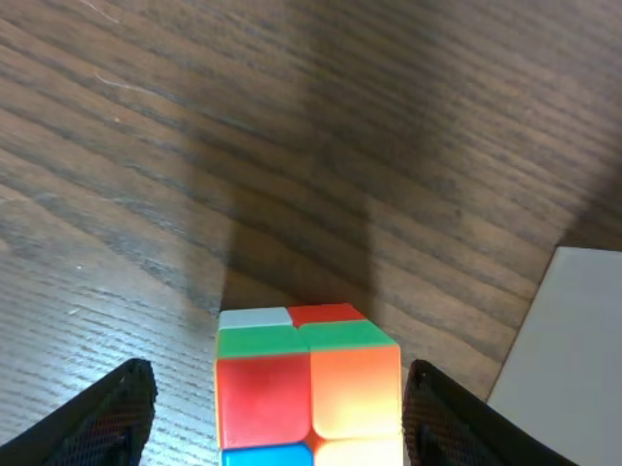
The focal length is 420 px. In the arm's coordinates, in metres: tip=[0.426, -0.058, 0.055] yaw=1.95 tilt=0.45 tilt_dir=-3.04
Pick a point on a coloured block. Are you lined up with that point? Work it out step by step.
Coloured block: pixel (264, 408)
Where the gripper would land: (262, 364)
Error right in the image ~ 0.001 m
Error up in the image ~ -0.012 m
Image right, in the arm's axes = (cos(yaw), sin(yaw)) = (cos(1.95), sin(1.95)) = (-0.370, 0.929)
Image up, in the arm's axes = (-sin(yaw), cos(yaw)) = (-0.929, -0.370)
Move = error right * image right + error up * image up = 0.001 * (-0.370, 0.929) + (-0.012) * (-0.929, -0.370) = (0.011, 0.005) m
Goal = tip + move = (0.426, -0.058) + (0.011, 0.005) = (0.437, -0.053) m
Length of the move = sqrt(0.011**2 + 0.005**2) = 0.012 m
Lined up (within 0.02 m)? 0.012 < 0.02, so yes
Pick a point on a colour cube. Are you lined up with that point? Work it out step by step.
Colour cube: pixel (309, 363)
Where the gripper would land: (262, 364)
Error right in the image ~ 0.012 m
Error up in the image ~ 0.000 m
Image right, in the arm's axes = (cos(yaw), sin(yaw)) = (cos(1.95), sin(1.95)) = (-0.370, 0.929)
Image up, in the arm's axes = (-sin(yaw), cos(yaw)) = (-0.929, -0.370)
Move = error right * image right + error up * image up = 0.012 * (-0.370, 0.929) + 0.000 * (-0.929, -0.370) = (-0.004, 0.011) m
Goal = tip + move = (0.426, -0.058) + (-0.004, 0.011) = (0.422, -0.047) m
Length of the move = sqrt((-0.004)**2 + 0.011**2) = 0.012 m
Lined up (within 0.02 m)? 0.012 < 0.02, so yes
